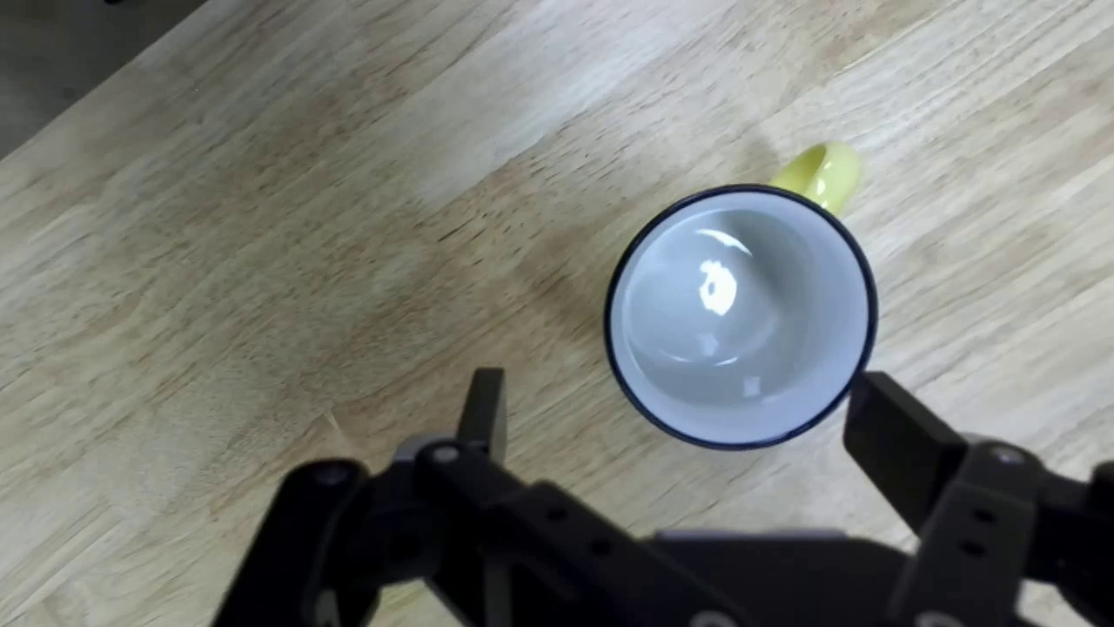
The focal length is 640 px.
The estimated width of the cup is 9.5 cm.
